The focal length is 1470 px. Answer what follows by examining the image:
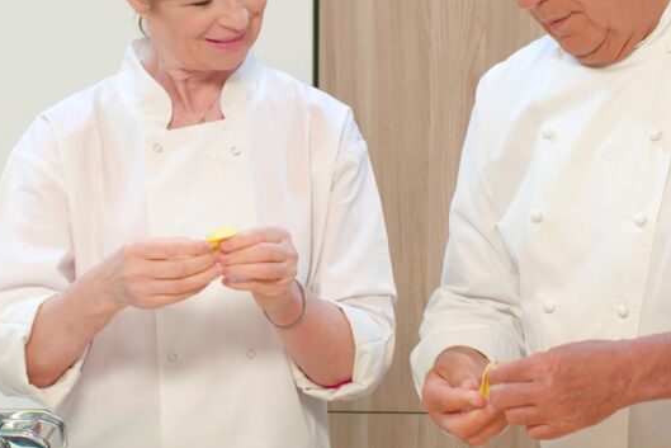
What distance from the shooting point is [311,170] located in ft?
6.72

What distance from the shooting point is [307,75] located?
2.65 metres

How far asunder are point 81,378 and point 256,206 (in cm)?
33

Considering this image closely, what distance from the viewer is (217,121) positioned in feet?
6.64

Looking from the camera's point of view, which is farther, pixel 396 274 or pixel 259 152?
pixel 396 274

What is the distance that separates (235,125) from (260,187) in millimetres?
92

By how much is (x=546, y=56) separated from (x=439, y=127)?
2.15 ft

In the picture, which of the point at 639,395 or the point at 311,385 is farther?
the point at 311,385

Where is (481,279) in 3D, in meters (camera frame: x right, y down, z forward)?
(0.20, 0.08, 2.02)

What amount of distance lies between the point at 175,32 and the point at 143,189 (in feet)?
0.73

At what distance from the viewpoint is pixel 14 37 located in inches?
103

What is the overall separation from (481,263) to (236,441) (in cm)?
41

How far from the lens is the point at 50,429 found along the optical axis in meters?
1.72

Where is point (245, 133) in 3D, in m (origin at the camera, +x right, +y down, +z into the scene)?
(-0.12, -0.12, 2.01)

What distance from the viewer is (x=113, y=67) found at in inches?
103

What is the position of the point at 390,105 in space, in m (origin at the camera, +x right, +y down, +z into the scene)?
(0.10, -0.22, 2.70)

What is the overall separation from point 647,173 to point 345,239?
42 cm

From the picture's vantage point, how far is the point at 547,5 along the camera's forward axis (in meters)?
1.84

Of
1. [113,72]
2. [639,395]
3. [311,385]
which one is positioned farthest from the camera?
[113,72]

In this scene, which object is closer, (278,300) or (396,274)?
(278,300)

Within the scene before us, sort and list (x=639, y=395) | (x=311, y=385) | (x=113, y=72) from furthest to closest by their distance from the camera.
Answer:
(x=113, y=72) > (x=311, y=385) > (x=639, y=395)

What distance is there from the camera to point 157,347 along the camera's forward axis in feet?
6.56

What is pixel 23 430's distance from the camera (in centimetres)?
169
